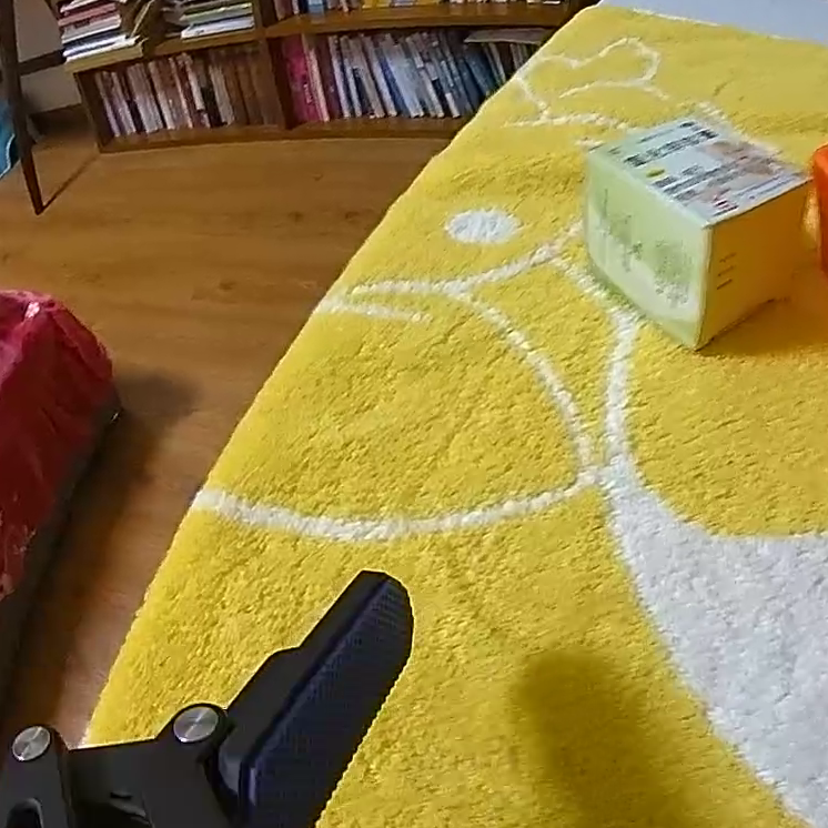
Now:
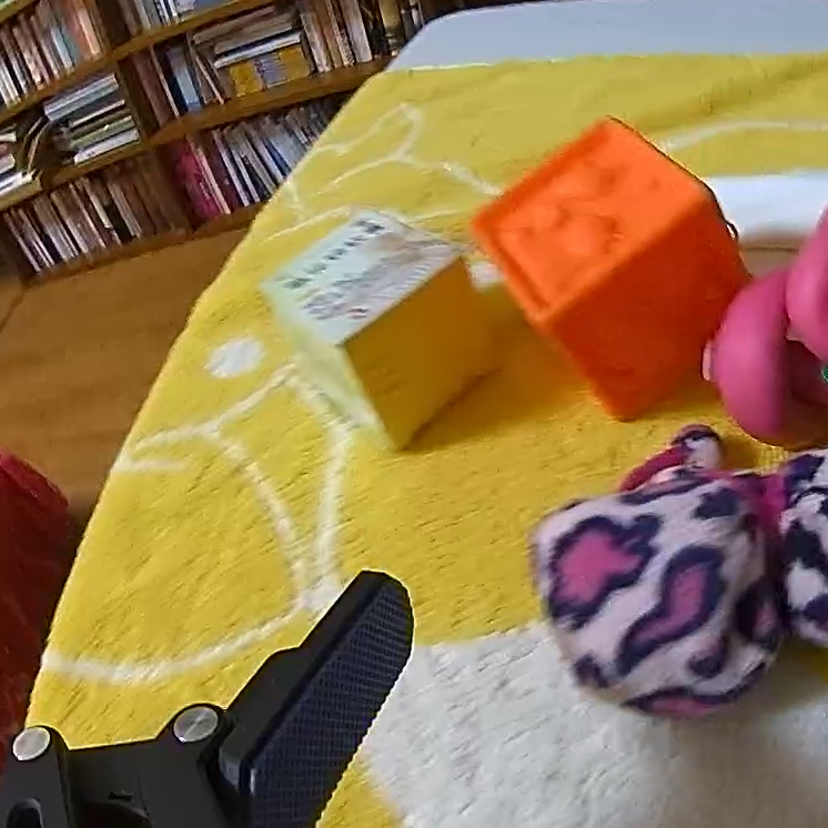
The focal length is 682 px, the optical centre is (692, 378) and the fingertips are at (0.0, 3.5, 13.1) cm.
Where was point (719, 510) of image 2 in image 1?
out of view
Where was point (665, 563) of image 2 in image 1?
out of view
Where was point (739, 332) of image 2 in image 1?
out of view
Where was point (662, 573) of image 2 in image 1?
out of view
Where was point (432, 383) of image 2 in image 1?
[747, 292]
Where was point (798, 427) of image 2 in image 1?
out of view
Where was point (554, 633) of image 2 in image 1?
out of view
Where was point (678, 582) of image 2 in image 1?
out of view
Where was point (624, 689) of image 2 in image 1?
out of view
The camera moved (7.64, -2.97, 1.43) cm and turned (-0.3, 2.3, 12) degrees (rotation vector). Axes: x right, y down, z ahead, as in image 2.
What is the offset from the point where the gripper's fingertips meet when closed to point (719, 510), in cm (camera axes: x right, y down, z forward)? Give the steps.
Same point in image 1: out of view, so can't triangulate
Depth ≈ 12.6 cm
Right of the camera = (x − centre x) × depth ÷ focal length = (719 − 692) × 12.6 ÷ 682 = 0.5 cm
Down from the camera = (y − centre y) × depth ÷ focal length = (510 − 378) × 12.6 ÷ 682 = 2.4 cm
Offset = (right, down, depth) − fingertips = (0.5, 2.4, 12.6) − (0.0, 3.5, 13.1) = (0.5, -1.1, -0.5) cm
Between the fingers? maybe
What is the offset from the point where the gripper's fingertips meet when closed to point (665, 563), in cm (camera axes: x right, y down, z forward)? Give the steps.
Same point in image 1: out of view, so can't triangulate
Depth ≈ 11.9 cm
Right of the camera = (x − centre x) × depth ÷ focal length = (665 − 692) × 11.9 ÷ 682 = -0.5 cm
Down from the camera = (y − centre y) × depth ÷ focal length = (563 − 378) × 11.9 ÷ 682 = 3.2 cm
Offset = (right, down, depth) − fingertips = (-0.5, 3.2, 11.9) − (0.0, 3.5, 13.1) = (-0.5, -0.3, -1.2) cm
Between the fingers? yes
